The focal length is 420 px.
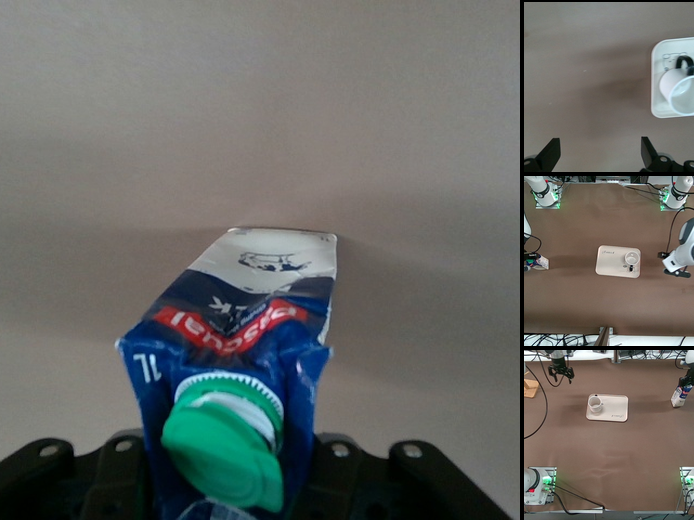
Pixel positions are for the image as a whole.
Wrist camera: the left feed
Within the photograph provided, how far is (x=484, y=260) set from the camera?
0.282 m

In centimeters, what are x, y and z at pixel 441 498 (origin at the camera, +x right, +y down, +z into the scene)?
(3.9, 5.2, 8.9)

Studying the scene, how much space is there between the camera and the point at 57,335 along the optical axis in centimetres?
33.2

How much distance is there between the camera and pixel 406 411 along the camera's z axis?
326 mm

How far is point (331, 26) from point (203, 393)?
224mm

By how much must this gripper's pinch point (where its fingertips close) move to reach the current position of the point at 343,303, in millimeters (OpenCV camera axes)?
(69, -30, 137)

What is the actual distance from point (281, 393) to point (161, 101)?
8.42 inches

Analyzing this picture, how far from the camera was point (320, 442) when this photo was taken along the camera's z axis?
11.8 cm

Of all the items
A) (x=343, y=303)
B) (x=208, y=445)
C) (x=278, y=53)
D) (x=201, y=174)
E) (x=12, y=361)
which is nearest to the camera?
(x=208, y=445)

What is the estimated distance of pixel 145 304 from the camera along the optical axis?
0.317m

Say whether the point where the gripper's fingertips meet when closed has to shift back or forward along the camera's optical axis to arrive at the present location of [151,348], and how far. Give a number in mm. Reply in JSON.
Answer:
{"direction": "back", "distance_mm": 31}

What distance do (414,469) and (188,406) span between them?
6.1 centimetres

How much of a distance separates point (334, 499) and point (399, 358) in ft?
0.758

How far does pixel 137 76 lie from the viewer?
0.264 m

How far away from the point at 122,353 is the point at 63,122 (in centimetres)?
20.7

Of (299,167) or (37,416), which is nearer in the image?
(299,167)

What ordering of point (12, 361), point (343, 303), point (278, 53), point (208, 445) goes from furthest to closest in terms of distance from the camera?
point (12, 361) → point (343, 303) → point (278, 53) → point (208, 445)

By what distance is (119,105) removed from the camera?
27.1cm

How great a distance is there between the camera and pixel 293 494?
0.091 m

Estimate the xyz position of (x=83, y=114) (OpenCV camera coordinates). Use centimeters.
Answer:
(-11.6, -9.6, 27.5)

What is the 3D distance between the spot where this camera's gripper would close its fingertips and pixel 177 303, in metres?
0.050

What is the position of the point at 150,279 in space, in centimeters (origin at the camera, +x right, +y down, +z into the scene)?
(-8.1, 1.5, 30.9)

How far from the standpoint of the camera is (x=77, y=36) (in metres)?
0.260

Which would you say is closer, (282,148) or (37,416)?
(282,148)

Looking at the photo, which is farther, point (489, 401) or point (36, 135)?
point (489, 401)

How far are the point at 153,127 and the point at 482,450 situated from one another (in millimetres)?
350

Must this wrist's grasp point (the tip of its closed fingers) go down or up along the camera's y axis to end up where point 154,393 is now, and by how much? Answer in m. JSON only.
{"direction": "up", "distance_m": 0.019}
